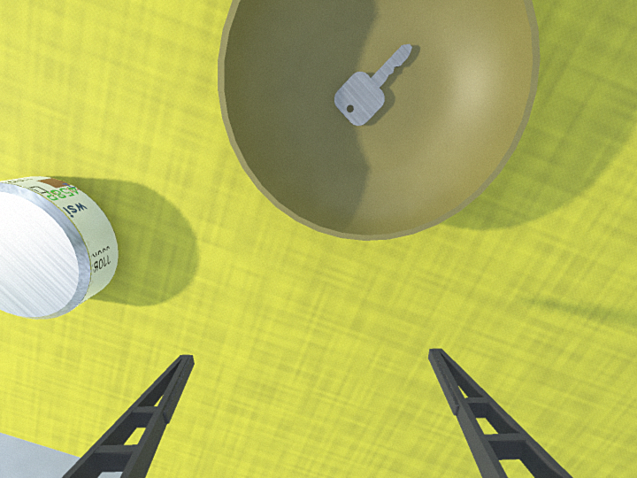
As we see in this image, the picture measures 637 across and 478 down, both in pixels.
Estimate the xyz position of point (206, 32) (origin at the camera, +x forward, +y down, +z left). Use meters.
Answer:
(0.184, -0.112, 0.061)

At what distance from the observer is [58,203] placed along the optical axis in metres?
0.19

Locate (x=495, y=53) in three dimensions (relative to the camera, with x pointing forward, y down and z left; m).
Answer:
(0.160, -0.087, -0.083)

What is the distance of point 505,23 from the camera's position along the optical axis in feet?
0.49

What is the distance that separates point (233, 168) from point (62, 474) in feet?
1.54

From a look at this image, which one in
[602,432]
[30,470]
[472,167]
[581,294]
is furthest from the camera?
[30,470]

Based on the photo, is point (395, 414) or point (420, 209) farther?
point (395, 414)

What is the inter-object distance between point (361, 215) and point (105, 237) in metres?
0.16

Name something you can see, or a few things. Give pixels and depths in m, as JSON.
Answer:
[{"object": "can", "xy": [51, 247], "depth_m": 0.190}, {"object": "key", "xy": [367, 89], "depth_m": 0.181}, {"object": "bowl", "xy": [417, 127], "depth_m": 0.188}]

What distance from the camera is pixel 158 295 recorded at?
23.6 centimetres

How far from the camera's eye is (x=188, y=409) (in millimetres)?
267

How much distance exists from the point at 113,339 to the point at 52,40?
0.20m

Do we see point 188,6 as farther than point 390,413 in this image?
No

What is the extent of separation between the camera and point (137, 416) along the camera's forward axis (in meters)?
0.11

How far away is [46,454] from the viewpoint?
1.399 feet

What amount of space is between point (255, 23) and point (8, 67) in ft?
0.51

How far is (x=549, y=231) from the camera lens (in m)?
0.21

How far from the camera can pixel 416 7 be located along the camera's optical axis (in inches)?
6.58
